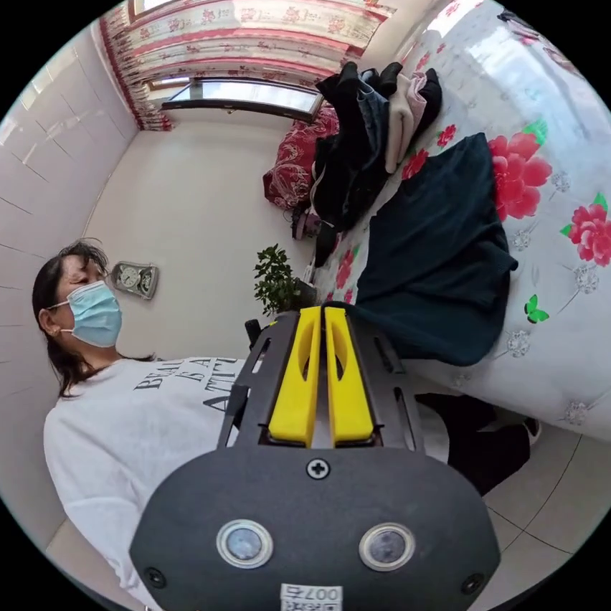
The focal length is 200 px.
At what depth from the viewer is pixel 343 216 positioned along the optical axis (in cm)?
106.2

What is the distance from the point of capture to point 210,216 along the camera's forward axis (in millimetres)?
1888

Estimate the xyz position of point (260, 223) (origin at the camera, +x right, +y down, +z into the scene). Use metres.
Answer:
(-0.466, -0.852, 1.973)

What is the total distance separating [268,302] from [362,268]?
38.55 inches

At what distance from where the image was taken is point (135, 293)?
1742 mm

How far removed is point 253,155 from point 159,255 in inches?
61.29

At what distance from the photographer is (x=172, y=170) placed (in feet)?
5.881

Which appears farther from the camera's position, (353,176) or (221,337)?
(221,337)

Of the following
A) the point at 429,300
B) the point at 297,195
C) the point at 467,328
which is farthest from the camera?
the point at 297,195

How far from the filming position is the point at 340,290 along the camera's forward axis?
1.081m

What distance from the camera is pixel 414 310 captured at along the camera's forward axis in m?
0.452

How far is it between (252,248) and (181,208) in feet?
3.154

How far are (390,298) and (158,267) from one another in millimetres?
2211

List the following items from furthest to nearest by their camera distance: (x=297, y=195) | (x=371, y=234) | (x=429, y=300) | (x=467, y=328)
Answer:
(x=297, y=195) → (x=371, y=234) → (x=429, y=300) → (x=467, y=328)

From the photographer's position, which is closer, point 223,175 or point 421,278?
point 421,278

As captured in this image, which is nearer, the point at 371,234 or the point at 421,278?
the point at 421,278

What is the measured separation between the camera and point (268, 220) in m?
1.985

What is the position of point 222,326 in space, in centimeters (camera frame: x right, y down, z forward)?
(-82.5, 20.6, 190.2)

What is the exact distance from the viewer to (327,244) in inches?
59.79

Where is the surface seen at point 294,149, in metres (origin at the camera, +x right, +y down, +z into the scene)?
(-0.105, -1.400, 1.504)

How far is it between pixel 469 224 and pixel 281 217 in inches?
76.75

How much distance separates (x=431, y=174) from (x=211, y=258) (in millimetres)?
1948

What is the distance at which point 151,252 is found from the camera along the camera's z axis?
1.769m
